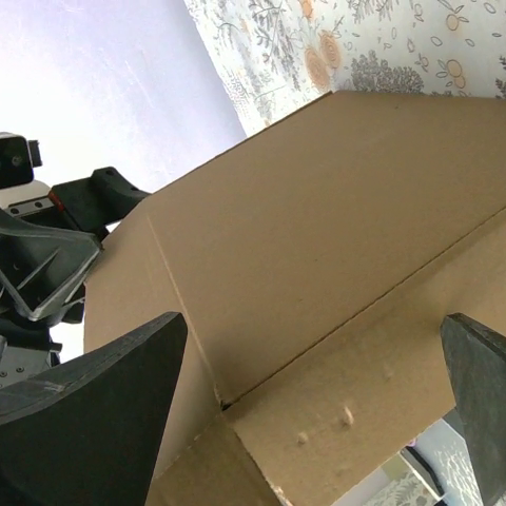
**I'd like the distance from the camera to the cardboard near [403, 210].
A) 114 millimeters B) 178 millimeters**
B

**I need to line up with the cardboard. How far sideways?
A) right: 34 millimeters B) left: 34 millimeters**
A

